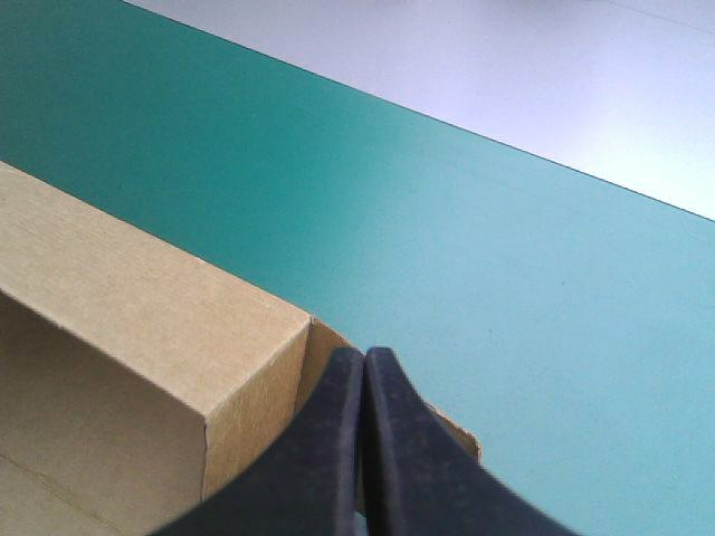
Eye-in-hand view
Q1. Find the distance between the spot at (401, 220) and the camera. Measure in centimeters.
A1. ~54.3 centimeters

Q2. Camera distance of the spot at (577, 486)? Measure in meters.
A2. ~0.421 meters

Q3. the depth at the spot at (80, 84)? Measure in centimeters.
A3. ~61.7 centimeters

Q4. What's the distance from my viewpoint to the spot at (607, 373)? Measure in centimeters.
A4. ~47.0 centimeters

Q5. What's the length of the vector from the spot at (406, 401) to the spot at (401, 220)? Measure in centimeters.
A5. ~45.4 centimeters

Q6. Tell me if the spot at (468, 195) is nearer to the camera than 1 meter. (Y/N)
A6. Y

